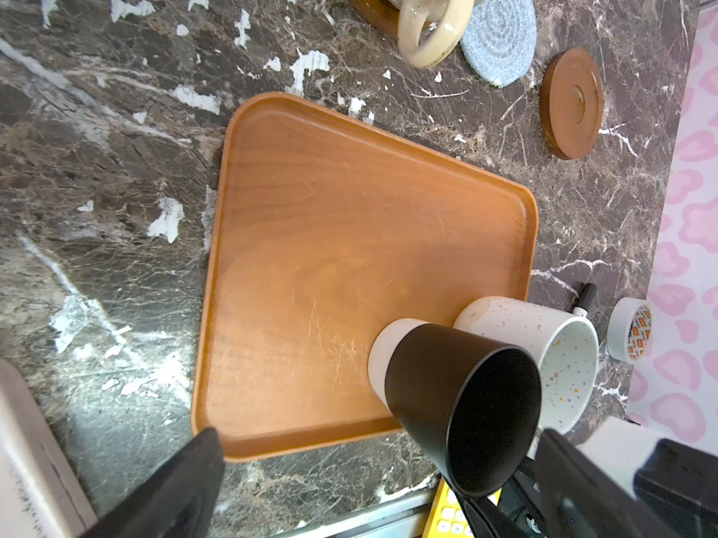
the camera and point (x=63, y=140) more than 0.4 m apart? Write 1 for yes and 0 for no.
0

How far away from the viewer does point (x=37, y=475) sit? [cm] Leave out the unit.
16.0

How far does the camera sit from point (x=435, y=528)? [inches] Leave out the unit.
12.5

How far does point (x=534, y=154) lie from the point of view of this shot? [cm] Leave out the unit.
34.5

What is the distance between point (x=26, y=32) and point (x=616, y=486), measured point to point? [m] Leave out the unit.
0.273

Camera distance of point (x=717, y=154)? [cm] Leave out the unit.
52.4

